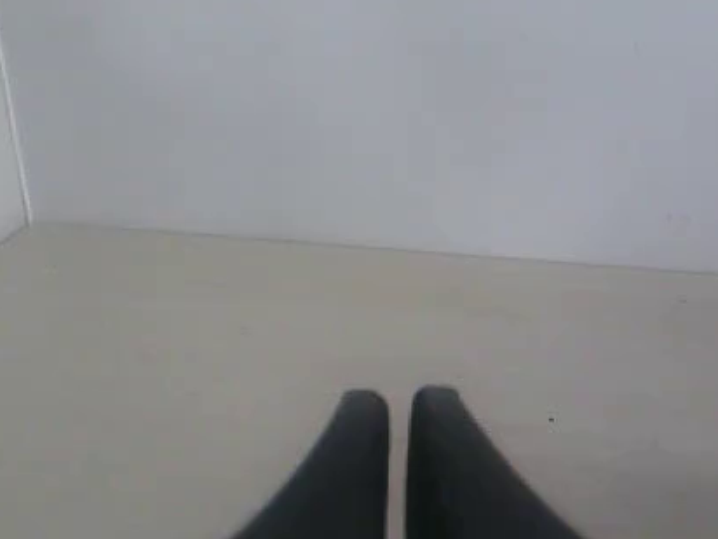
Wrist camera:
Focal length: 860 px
- camera range to the spot at (445,156): 669 mm
- the spot at (445,156) distance from the spot at (300,271): 147 mm
- the spot at (46,299) observed depth: 658 mm
- farther target (the spot at (621,409), the spot at (216,299)): the spot at (216,299)
- depth of the spot at (53,492): 461 mm
- line length the spot at (387,170) to the spot at (216,299): 169 mm
